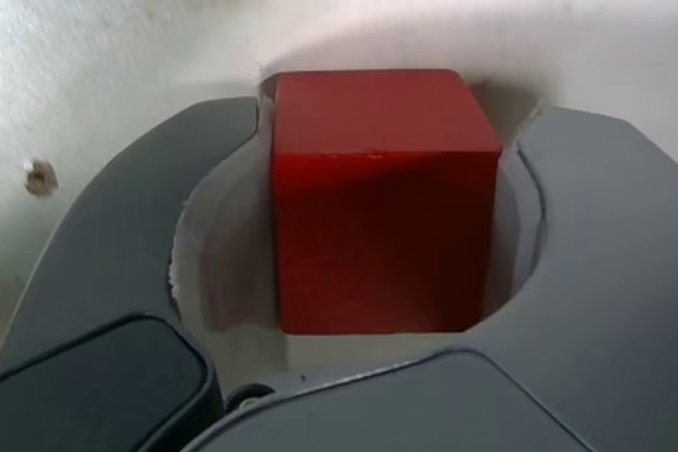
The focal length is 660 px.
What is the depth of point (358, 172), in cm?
10.8
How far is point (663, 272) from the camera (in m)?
0.069
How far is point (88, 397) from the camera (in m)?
0.067
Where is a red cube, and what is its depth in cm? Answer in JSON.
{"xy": [383, 201], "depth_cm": 11.0}
